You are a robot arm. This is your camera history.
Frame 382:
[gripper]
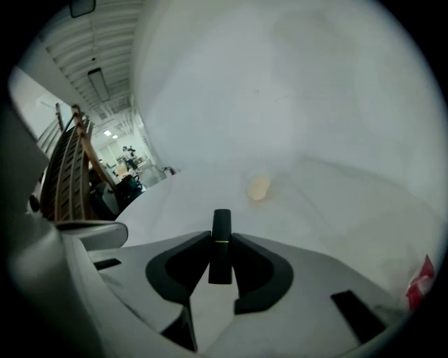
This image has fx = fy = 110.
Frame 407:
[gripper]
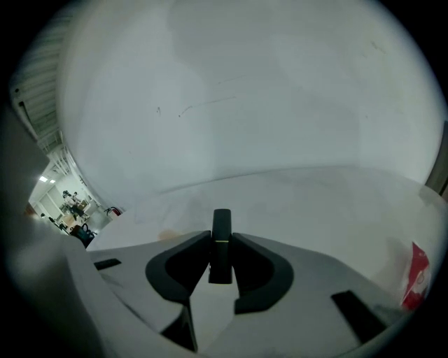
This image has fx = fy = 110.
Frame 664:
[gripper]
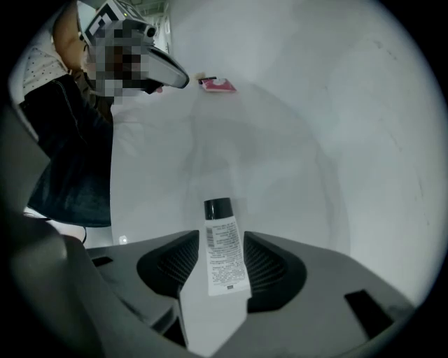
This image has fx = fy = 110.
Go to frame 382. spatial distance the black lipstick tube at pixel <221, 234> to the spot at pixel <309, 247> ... 12.1 cm
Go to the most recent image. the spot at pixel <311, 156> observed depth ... 19.9 cm
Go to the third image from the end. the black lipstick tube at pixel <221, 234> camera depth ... 10.2 cm
